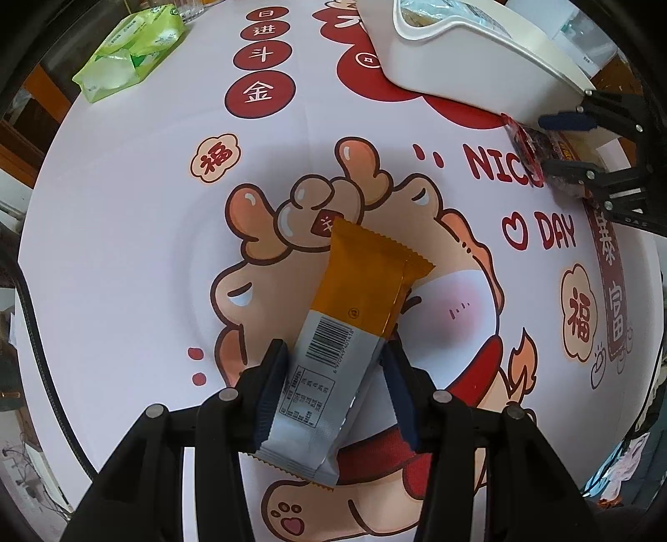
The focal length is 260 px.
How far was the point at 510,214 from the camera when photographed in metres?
0.15

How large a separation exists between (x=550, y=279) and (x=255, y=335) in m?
0.21

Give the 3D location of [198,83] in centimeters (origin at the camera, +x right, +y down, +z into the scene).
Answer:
(-11.7, -17.4, 15.0)

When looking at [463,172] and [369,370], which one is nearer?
[369,370]

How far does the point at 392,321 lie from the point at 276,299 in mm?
59

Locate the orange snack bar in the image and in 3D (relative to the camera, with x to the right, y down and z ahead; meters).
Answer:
(354, 325), at (0.010, 0.018, 0.108)

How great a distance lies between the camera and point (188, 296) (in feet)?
0.41

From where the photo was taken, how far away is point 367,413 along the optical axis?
0.408ft

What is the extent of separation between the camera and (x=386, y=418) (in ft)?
0.41

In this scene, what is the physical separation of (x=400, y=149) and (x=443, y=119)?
6.0 cm

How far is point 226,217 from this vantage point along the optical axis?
0.441 ft

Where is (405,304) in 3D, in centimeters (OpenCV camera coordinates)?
(4.0, 1.1, 13.5)

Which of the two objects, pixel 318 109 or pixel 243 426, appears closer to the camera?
pixel 243 426

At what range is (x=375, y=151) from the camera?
148mm

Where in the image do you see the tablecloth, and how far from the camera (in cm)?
(126, 250), 12.7 cm

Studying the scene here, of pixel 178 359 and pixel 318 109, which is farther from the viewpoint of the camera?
pixel 318 109

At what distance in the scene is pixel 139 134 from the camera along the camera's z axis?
0.14m

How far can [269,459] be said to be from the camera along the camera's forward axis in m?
0.10

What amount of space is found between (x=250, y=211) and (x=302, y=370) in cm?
9.0
